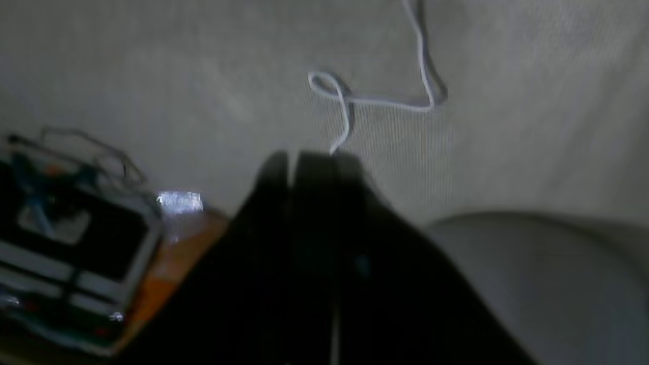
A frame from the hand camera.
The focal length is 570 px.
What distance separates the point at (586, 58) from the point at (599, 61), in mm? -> ~18 millimetres
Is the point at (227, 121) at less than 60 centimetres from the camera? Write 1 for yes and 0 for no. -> 0
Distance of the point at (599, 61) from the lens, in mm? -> Its depth is about 776 millimetres.
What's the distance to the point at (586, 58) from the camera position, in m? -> Maybe 0.779 metres.
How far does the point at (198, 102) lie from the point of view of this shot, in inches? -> Around 42.6 inches.
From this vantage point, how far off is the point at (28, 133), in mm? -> The point at (28, 133) sits about 1369 millimetres away.
